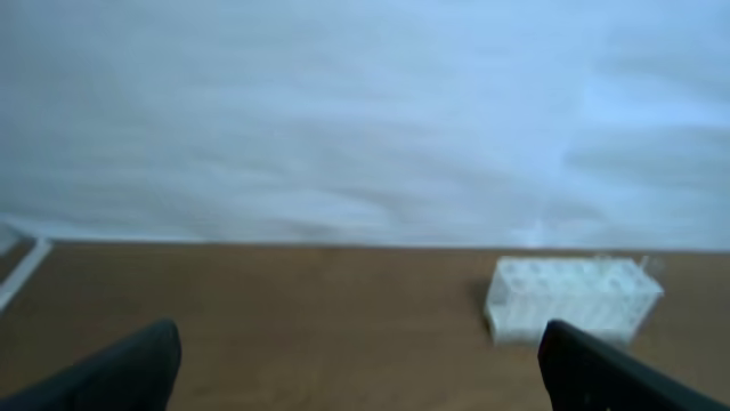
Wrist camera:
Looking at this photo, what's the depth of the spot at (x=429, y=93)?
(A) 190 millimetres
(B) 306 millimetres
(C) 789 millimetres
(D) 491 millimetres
D
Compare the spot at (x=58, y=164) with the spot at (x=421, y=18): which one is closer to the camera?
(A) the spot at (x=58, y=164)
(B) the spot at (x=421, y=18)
B
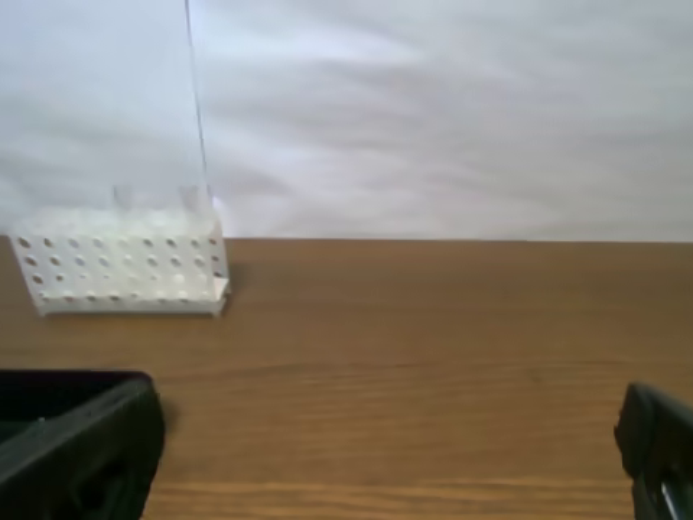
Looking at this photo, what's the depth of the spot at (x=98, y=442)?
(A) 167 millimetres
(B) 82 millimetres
B
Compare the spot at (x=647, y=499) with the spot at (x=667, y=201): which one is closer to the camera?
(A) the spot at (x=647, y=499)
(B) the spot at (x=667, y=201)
A
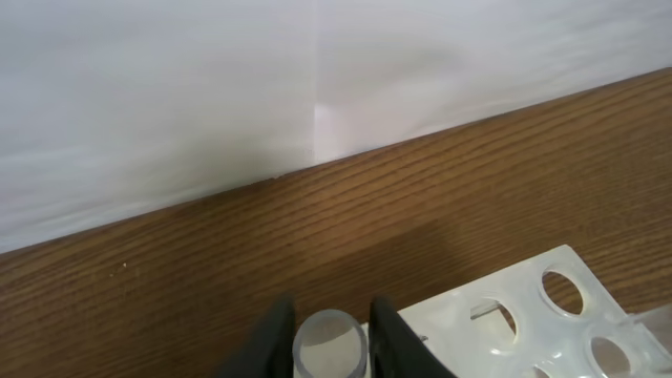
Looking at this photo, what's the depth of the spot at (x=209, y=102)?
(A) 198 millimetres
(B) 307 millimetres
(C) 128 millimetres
A
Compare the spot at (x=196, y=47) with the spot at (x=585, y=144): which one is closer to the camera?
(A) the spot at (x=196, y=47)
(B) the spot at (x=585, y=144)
A
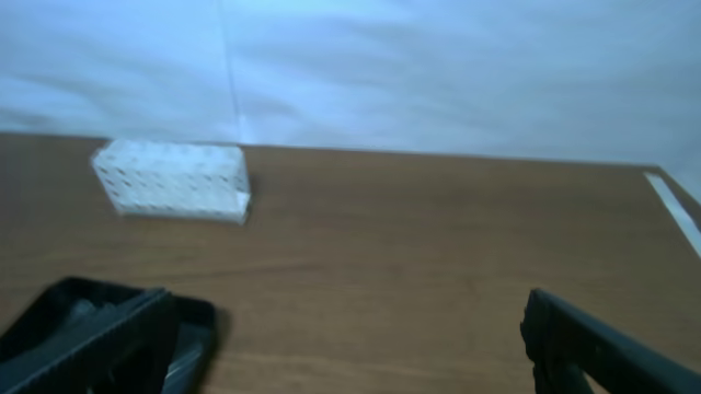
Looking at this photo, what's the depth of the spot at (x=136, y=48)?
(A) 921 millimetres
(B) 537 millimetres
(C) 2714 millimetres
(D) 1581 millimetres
B
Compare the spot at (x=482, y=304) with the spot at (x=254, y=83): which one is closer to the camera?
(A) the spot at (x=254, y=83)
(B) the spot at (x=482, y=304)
B
